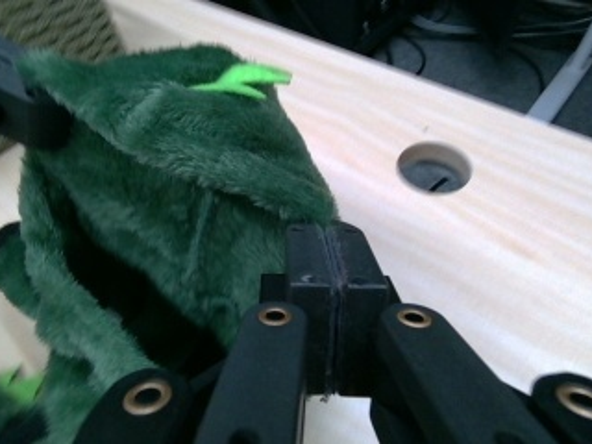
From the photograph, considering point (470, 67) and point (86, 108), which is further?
point (470, 67)

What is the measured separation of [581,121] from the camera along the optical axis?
1.227 m

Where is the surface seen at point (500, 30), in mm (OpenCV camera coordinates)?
(593, -557, 1184)

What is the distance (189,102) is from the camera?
0.112 m

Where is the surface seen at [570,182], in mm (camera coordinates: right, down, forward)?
(180, -26, 269)

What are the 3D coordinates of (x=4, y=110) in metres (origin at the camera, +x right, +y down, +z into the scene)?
(-0.090, -0.035, 0.120)

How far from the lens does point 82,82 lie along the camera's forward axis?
11.3 centimetres

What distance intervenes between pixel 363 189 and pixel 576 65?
1.424 m

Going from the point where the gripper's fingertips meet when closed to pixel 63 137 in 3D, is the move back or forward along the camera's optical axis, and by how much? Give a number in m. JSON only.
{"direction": "forward", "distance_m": 0.018}

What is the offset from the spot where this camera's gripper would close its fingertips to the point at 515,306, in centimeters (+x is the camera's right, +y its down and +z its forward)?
(11.5, 3.9, 11.0)

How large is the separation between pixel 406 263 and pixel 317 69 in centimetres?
20.9

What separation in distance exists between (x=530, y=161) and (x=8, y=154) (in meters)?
0.406

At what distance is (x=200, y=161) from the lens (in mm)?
112

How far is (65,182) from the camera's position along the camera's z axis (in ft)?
0.452

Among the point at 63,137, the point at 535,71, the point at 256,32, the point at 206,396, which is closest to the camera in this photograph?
the point at 206,396

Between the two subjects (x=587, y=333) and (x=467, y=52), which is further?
(x=467, y=52)

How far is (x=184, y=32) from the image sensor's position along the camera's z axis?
423 millimetres

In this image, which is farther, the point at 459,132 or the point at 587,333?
the point at 459,132

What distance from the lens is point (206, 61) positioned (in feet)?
0.423

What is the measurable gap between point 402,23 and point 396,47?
0.295 ft

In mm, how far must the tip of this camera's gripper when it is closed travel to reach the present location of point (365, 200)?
166

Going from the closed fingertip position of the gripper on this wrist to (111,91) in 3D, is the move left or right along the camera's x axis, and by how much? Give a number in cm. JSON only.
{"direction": "left", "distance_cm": 5.6}

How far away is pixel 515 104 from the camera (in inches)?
51.05

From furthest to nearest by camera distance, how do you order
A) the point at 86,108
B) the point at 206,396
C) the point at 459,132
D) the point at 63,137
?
the point at 459,132 → the point at 63,137 → the point at 86,108 → the point at 206,396

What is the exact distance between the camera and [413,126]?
0.311 meters

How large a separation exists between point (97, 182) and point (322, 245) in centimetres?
9.0

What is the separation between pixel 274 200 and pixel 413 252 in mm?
164
